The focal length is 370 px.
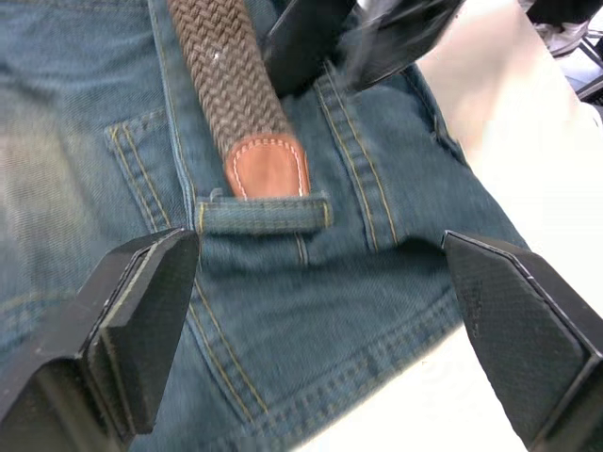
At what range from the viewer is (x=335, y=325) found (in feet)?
0.460

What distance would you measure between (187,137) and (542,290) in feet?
0.491

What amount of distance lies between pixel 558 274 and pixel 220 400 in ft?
0.370

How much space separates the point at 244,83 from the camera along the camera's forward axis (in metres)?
0.163

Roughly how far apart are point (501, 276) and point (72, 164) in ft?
0.611

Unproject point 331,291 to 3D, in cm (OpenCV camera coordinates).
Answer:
(1.2, 2.5, 14.5)

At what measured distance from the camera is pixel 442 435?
0.442ft

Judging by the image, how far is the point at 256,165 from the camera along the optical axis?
0.151 m

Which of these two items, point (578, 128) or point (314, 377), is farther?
point (578, 128)

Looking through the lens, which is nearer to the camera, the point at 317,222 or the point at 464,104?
the point at 317,222

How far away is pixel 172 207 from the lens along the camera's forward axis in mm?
166

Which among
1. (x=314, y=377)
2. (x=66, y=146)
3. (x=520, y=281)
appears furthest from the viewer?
(x=66, y=146)

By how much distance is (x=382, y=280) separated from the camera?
149mm

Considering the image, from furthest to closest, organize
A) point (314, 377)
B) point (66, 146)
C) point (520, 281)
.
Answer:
point (66, 146), point (314, 377), point (520, 281)

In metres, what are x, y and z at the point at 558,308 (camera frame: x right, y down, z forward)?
(0.043, 0.014, 0.061)

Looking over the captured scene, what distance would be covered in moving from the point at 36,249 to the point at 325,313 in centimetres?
12.5

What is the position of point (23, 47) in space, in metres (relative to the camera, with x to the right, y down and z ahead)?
(-0.148, -0.096, 0.197)

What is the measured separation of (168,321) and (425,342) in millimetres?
102

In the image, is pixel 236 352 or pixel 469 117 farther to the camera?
pixel 469 117

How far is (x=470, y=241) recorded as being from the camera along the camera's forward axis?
3.46 inches

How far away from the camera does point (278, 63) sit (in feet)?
0.575

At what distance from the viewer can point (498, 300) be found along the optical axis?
0.076m

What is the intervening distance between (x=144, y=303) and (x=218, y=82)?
0.126 m
